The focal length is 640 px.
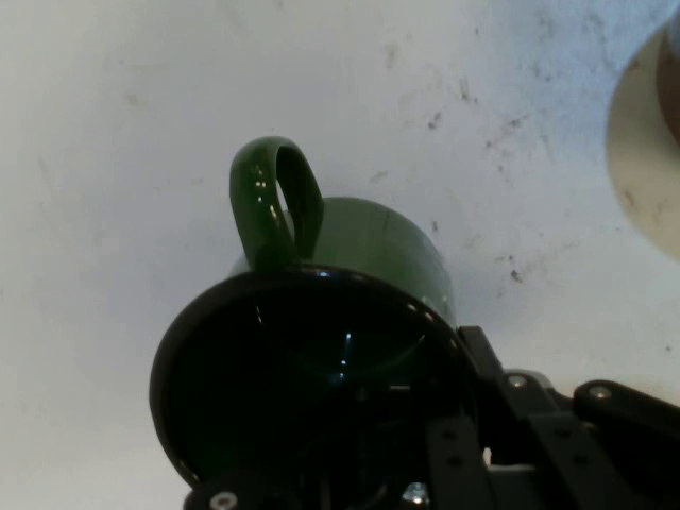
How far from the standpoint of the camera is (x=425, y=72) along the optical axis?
26.9 cm

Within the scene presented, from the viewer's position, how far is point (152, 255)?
1.025 feet

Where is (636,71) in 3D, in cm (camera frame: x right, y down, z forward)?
(11.2, -6.9, 24.5)

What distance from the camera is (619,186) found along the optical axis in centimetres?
25.0

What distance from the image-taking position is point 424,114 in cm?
27.0

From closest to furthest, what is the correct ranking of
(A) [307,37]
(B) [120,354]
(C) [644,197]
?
1. (C) [644,197]
2. (A) [307,37]
3. (B) [120,354]

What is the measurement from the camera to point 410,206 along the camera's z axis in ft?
0.900

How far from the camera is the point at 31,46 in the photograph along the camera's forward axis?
32.6 cm

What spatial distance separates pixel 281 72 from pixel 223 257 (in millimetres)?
89

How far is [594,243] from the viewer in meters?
0.254

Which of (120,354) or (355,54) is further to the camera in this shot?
(120,354)

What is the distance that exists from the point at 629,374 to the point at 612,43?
0.128 m

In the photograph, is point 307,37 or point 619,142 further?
point 307,37

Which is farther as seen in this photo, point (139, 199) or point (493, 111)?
point (139, 199)

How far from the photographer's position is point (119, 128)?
0.314 meters

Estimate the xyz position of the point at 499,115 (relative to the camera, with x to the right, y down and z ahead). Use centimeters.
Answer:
(6.4, -5.7, 26.1)

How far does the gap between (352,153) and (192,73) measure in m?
0.087

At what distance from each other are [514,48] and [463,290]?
0.100m

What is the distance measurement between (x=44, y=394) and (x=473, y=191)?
24.2cm

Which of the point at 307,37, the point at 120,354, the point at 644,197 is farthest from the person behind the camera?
the point at 120,354

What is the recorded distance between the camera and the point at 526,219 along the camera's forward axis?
0.855 feet

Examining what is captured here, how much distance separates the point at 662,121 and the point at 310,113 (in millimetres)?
141

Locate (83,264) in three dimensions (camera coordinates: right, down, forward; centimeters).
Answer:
(-12.9, 0.5, 32.4)
